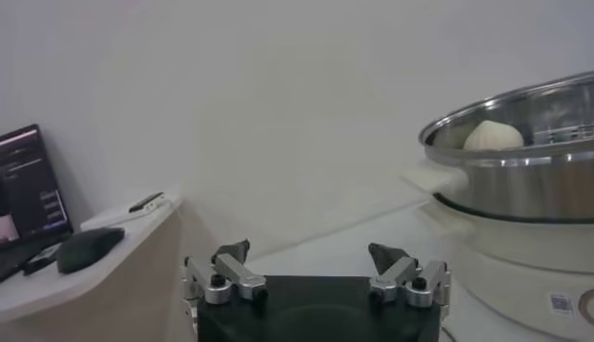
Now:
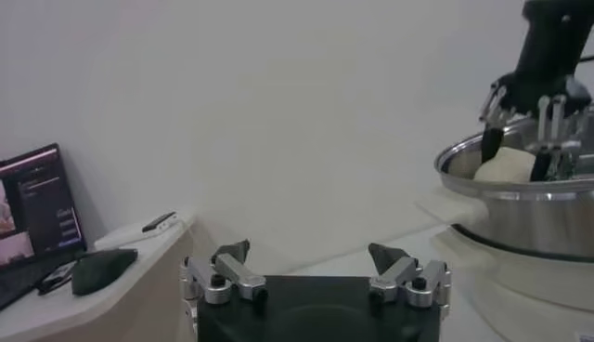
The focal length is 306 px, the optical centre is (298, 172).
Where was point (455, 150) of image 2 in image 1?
[439, 124]
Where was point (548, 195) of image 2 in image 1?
[526, 160]
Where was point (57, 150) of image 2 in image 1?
[37, 131]
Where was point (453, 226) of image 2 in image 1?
[434, 195]
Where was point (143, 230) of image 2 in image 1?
[130, 211]
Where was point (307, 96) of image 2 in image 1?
[294, 73]
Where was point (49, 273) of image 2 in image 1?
[34, 255]
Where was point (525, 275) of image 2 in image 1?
[503, 240]
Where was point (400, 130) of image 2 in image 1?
[387, 108]
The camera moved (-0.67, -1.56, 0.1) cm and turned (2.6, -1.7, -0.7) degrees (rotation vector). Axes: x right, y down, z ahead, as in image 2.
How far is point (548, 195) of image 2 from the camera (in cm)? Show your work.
In image 1: (526, 160)
Lens distortion: small
With the camera's turn undone = (526, 160) rotated by (-2.6, 1.7, 0.7) degrees = (540, 177)
Shift in y = 177 − 195 = -18 px
Pixels from centre = 177 − 172 = 5 px
Depth = (focal length × move down − pixels from centre × move ahead) / shift = (306 × (-1.56) − 5 × 0.1) / (-18) = (-477.36 − 0.5) / (-18) = -477.86 / (-18) = 26.5 cm
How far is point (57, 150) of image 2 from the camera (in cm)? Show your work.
In image 1: (37, 131)
Lens distortion: small
With the camera's turn undone = (37, 131) rotated by (-2.6, 1.7, 0.7) degrees = (54, 143)
Shift in y = 143 − 150 = -7 px, too small to triangulate
Depth ≈ 66.9 cm
